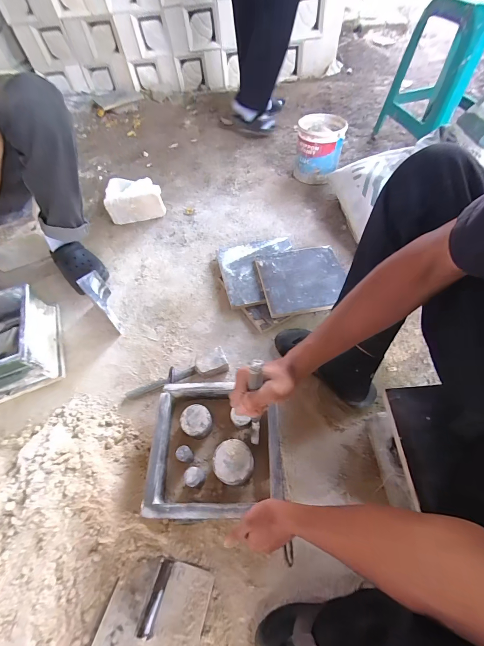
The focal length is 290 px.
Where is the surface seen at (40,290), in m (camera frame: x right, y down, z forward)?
(-0.645, -0.105, 0.916)

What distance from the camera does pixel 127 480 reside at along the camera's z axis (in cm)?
59.3

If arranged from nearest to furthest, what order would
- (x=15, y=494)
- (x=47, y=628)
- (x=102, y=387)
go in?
(x=47, y=628), (x=15, y=494), (x=102, y=387)

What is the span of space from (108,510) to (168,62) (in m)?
2.072

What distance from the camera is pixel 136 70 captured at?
5.279 feet

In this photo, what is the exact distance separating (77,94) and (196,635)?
7.913 feet

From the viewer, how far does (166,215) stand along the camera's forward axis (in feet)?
3.502

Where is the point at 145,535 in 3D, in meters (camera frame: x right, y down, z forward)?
(-0.185, 0.408, 0.549)

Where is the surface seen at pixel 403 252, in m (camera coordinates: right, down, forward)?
(0.208, -0.091, 0.368)

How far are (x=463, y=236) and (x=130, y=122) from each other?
1755 millimetres

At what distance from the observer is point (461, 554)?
229 millimetres

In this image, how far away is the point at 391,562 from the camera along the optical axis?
266 millimetres

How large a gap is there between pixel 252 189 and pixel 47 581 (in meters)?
1.254

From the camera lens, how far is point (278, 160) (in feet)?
4.230

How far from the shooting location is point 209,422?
0.567 m

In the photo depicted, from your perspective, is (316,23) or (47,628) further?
(316,23)

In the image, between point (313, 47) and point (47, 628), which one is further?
point (313, 47)

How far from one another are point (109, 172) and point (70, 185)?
671mm

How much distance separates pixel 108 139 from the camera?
4.838 ft

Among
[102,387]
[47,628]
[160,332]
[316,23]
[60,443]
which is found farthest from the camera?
[316,23]

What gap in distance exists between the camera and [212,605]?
0.497m

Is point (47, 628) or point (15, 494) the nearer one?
point (47, 628)

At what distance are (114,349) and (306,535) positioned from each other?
63.4cm
